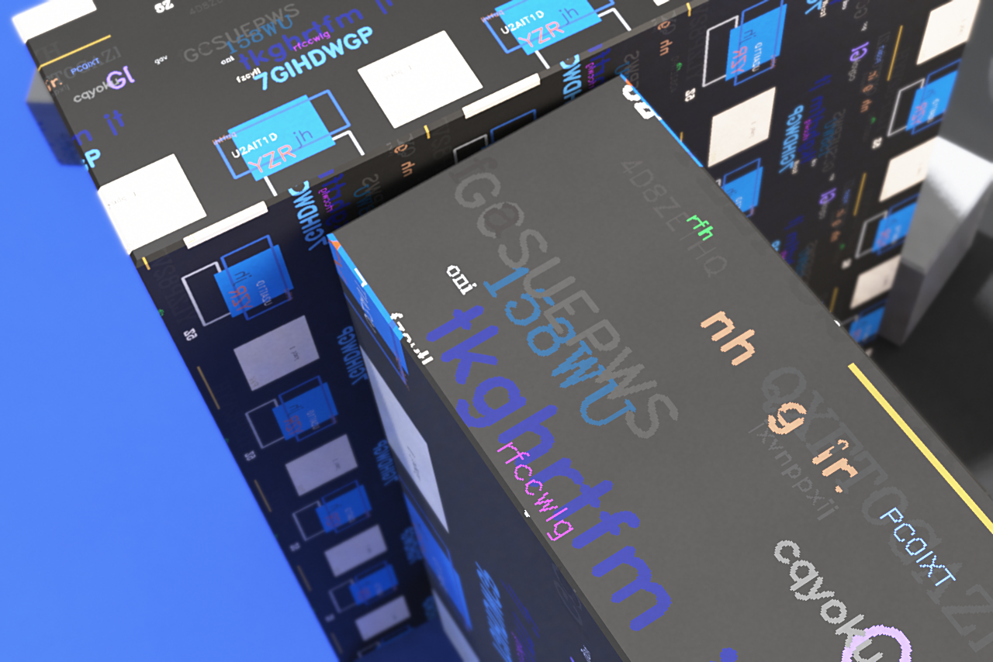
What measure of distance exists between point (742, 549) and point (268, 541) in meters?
0.253

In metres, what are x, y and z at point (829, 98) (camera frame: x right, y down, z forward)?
(0.067, -0.047, 0.311)

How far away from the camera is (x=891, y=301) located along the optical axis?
452 millimetres

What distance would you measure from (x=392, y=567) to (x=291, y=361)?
0.117 meters

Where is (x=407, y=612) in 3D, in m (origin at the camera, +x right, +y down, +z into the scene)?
(-0.024, 0.077, 0.422)

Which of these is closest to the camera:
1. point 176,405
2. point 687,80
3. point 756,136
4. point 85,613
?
point 687,80

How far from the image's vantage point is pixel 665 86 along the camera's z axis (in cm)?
27.8

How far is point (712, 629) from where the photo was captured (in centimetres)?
21.6

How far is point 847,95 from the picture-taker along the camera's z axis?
1.029 feet

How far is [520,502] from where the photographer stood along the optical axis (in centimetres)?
22.8

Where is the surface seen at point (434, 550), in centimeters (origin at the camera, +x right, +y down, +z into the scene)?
(-1.4, 5.1, 35.4)

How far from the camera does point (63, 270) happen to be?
1.649 ft

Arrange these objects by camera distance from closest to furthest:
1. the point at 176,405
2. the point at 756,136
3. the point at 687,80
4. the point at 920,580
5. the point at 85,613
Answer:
the point at 920,580
the point at 687,80
the point at 756,136
the point at 85,613
the point at 176,405

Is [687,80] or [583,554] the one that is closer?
[583,554]

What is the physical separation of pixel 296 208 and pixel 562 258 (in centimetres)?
4.4

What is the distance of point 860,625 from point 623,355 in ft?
0.178

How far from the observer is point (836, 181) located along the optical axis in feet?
1.121

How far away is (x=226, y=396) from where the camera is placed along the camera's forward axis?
288 millimetres

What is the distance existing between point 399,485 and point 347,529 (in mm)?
17

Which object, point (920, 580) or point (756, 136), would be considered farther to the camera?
point (756, 136)

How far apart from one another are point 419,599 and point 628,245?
0.641 feet

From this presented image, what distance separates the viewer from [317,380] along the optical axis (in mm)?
299
